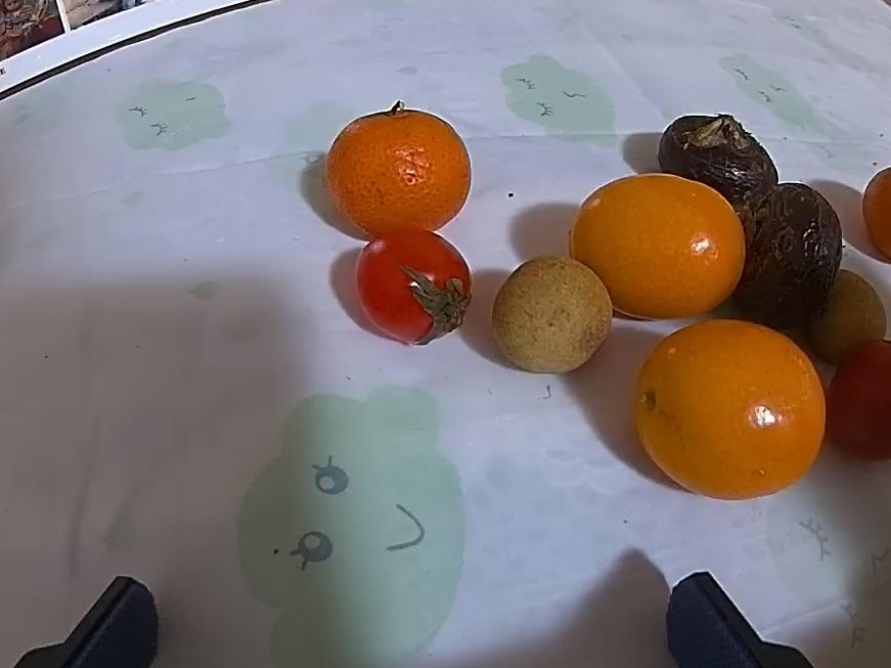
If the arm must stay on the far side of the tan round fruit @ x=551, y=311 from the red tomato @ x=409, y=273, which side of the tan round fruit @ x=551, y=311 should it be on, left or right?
Right
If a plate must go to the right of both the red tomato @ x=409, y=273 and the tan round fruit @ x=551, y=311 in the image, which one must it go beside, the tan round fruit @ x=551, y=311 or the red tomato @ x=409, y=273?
The tan round fruit
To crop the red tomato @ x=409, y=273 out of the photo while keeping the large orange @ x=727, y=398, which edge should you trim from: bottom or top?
Top
